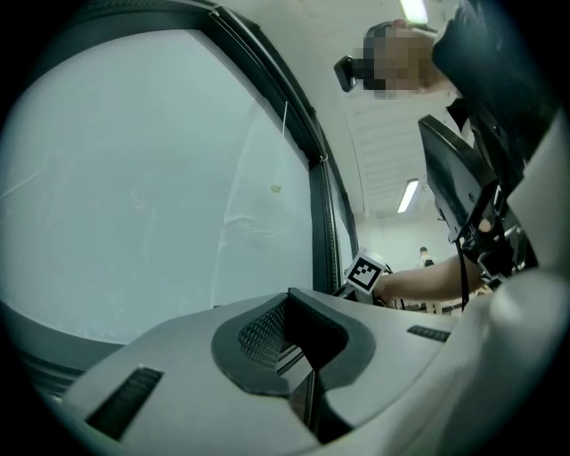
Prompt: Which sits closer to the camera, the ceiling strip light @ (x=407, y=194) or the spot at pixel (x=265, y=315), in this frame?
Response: The ceiling strip light @ (x=407, y=194) and the spot at pixel (x=265, y=315) differ in depth, and the closer of them is the spot at pixel (x=265, y=315).

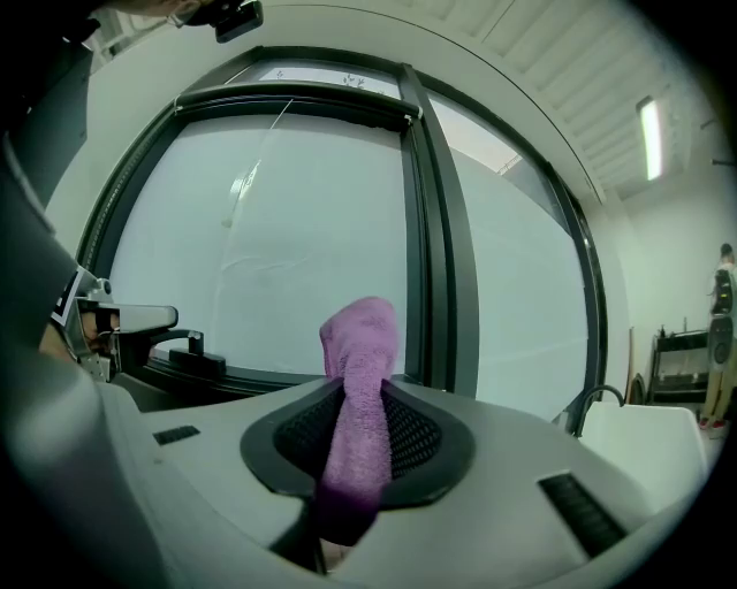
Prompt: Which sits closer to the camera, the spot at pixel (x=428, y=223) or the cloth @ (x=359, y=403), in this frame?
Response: The spot at pixel (x=428, y=223) and the cloth @ (x=359, y=403) differ in depth, and the closer of them is the cloth @ (x=359, y=403).

